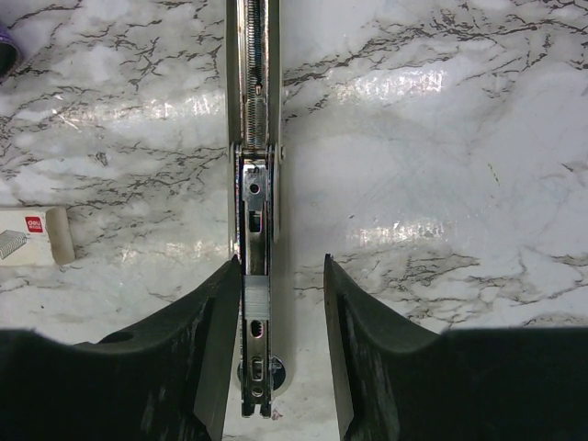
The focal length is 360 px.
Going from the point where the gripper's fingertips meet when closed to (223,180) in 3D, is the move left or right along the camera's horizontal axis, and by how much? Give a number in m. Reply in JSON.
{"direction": "left", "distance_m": 0.032}

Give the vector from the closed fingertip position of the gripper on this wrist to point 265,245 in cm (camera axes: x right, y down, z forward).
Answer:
(-0.8, -0.9, 1.8)

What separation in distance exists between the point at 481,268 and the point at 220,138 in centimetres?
15.7

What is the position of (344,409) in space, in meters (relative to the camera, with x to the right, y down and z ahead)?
(0.013, 0.050, 0.096)

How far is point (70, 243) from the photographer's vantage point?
0.645 ft

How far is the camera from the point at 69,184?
0.19 meters

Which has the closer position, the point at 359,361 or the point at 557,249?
the point at 359,361

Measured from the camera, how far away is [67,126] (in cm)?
18.2

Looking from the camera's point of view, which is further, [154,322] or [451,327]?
[451,327]

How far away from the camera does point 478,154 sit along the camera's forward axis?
0.18 meters

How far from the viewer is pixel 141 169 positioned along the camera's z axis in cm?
18.7

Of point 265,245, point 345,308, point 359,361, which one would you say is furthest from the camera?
point 265,245

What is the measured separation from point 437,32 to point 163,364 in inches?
6.99

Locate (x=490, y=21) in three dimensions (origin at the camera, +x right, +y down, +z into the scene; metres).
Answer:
(0.090, -0.093, 0.165)

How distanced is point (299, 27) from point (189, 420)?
0.536 feet

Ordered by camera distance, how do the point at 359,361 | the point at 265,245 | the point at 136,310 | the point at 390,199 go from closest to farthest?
1. the point at 359,361
2. the point at 265,245
3. the point at 390,199
4. the point at 136,310

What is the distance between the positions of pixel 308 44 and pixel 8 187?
17.4cm

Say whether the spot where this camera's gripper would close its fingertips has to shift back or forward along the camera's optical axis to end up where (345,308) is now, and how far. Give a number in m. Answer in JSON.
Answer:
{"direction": "back", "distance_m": 0.054}

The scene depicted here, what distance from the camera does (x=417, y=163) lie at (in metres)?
0.18

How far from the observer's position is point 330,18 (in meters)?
0.17

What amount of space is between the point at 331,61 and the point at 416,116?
50mm

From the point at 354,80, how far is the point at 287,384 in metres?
0.18

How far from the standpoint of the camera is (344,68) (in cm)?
17.2

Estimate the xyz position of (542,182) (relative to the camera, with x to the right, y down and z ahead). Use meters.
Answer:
(0.127, -0.021, 0.184)

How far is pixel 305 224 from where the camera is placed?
0.19 metres

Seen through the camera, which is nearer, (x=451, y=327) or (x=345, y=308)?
(x=345, y=308)

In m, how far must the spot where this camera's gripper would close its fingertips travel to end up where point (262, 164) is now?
0.05
